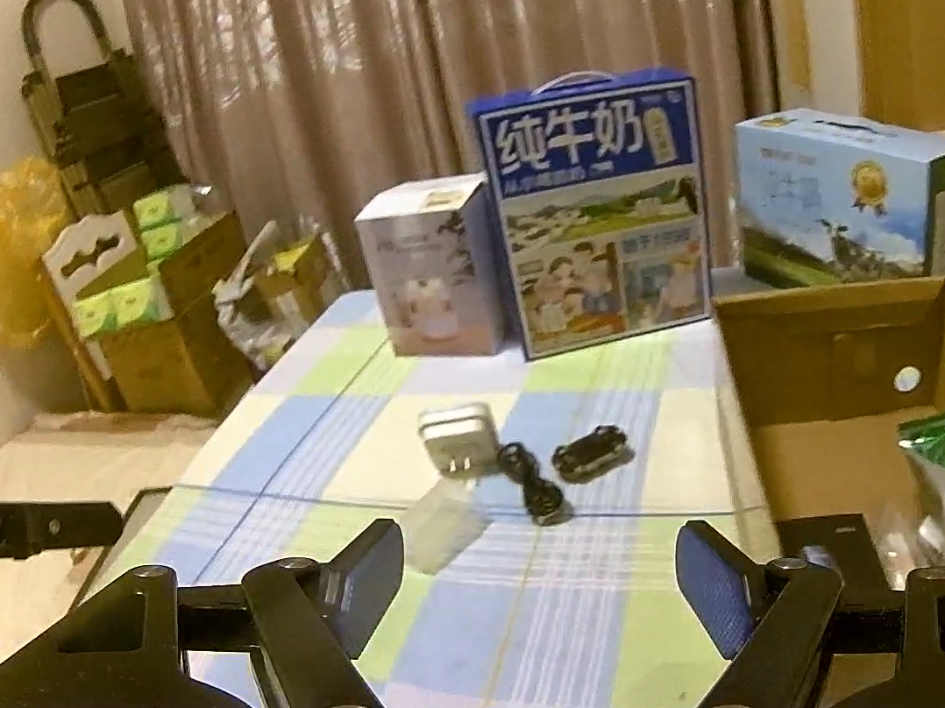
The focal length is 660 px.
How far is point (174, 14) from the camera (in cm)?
158.0
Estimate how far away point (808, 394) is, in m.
0.528
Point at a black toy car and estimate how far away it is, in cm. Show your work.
Position in the image: (601, 448)
Edges: (558, 472), (626, 436)
Span in pixels = √((626 − 558)² + (472 − 436)²) = 77 px
Actual span ≈ 6.5 cm
Distance from the camera = focal length × actual span ÷ span in pixels = 660 × 6.5 ÷ 77 = 55.7 cm
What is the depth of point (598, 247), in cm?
66.7
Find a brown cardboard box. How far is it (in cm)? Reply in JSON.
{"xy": [815, 360], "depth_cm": 51.1}
